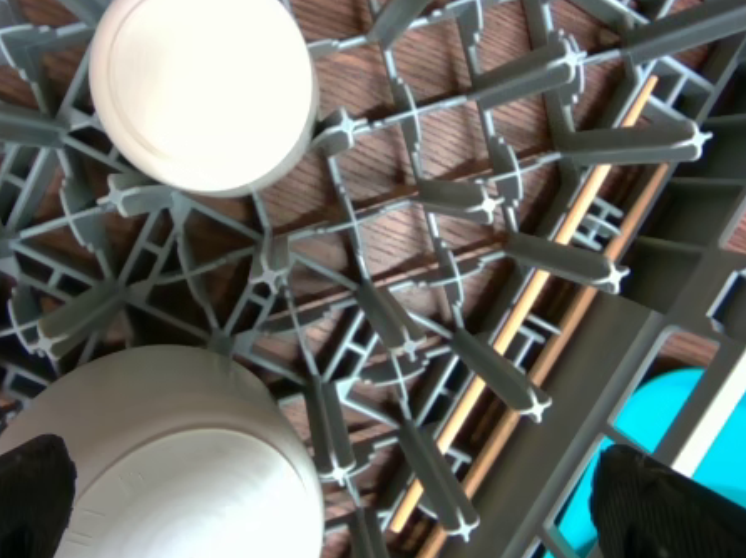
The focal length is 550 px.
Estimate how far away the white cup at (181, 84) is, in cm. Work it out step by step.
Physical size ≈ 5.7 cm
Endpoints: (89, 84), (316, 84)
Size in the image = 316 − 89 = 227 px
Depth = focal length × physical size / size in the image = 550 × 5.7 / 227 = 13.8 cm
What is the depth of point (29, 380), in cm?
25.3
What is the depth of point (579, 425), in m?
0.237
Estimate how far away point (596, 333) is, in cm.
25.3
